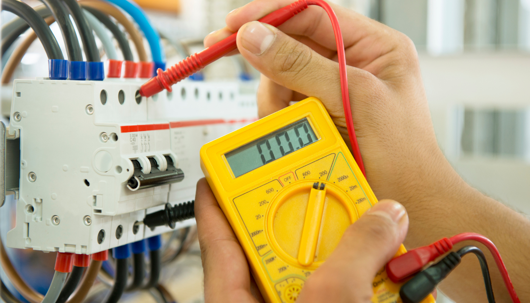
| closer: the white circuit breaker housing located at column 108, row 155 or the grey wire located at column 102, row 35 | white circuit breaker housing |
| measured distance the rotary selector dial located at column 308, row 221 to the grey wire located at column 102, row 35 (cm) | 17 |
| lens-to-red terminal cap located at column 416, row 260 distance (cm) | 22 |
